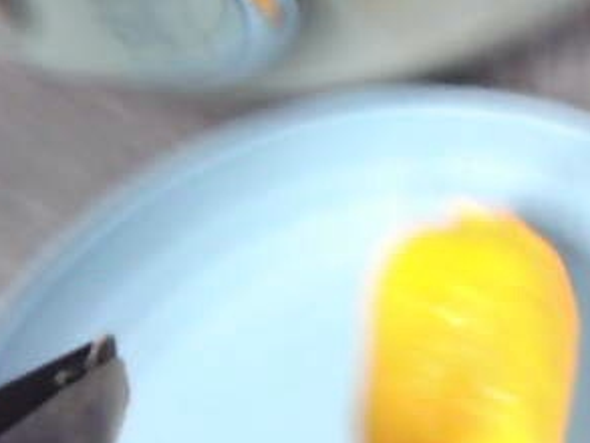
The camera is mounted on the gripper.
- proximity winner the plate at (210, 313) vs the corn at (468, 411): The corn
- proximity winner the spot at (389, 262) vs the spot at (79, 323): The spot at (389, 262)
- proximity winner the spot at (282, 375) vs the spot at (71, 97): The spot at (282, 375)
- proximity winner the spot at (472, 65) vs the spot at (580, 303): The spot at (580, 303)
